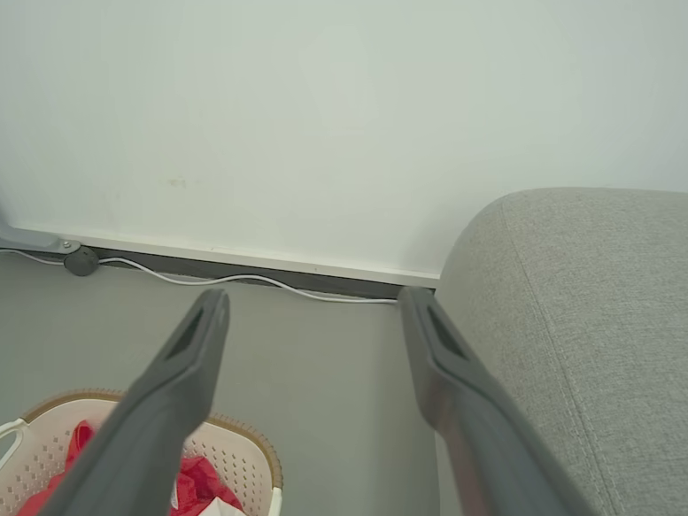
### What's the range from the camera to the surface at [383, 278]?
A: 19.3 cm
B: 37.5 cm
C: 72.9 cm
D: 141.6 cm
C

### Is the surface at [338, 466] less than 90 cm out from the lens?
A: No
B: Yes
B

### Pick the nearer of the surface at [648, 470] and the surface at [630, 380].
A: the surface at [630, 380]
B: the surface at [648, 470]
B

### Which is more close to camera, the surface at [481, 221] or the surface at [652, 464]?
A: the surface at [481, 221]
B: the surface at [652, 464]
B

### Less than 30 cm between the lens and the surface at [507, 157]?
A: No
B: Yes
A

### Measure how far the surface at [630, 380] and the surface at [507, 157] are from each other.
A: 23.5 cm
B: 41.3 cm
B

### I'd like to know the distance between the surface at [481, 221] and the surface at [652, 464].
A: 64.0 cm
B: 28.5 cm
C: 42.7 cm
B

